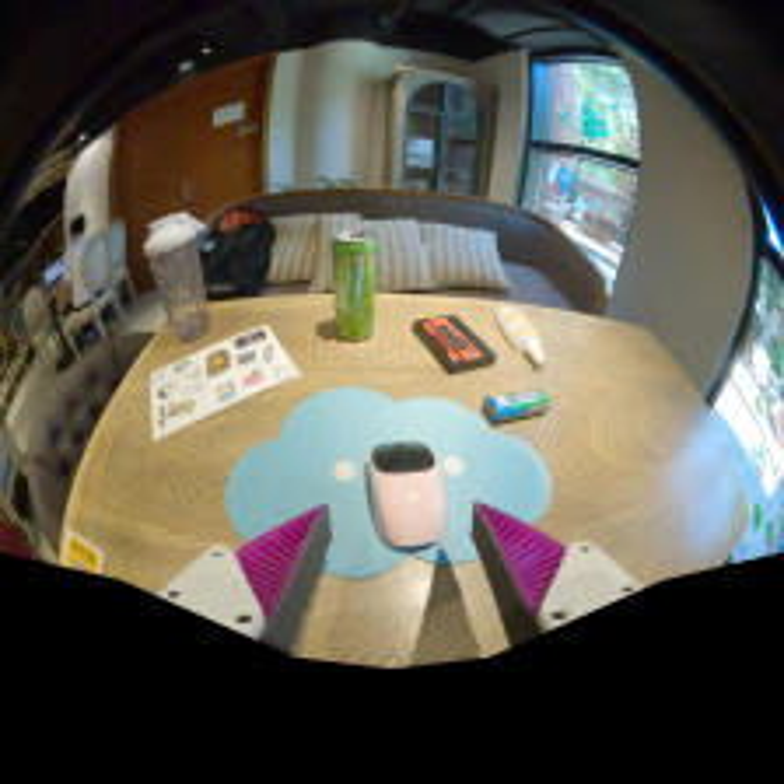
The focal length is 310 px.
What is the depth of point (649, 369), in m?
0.467
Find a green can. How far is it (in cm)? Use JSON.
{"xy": [351, 253], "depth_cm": 35.3}
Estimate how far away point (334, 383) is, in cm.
37.4
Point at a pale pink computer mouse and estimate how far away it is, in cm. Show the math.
Location: (407, 484)
Opposite edges: (372, 495), (442, 495)
Apparent span = 442 - 372 = 70 px
Physical span: about 5.7 cm
Distance = focal length * physical span / apparent span = 310 * 5.7 / 70 = 25.2 cm
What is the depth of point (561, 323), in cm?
55.1
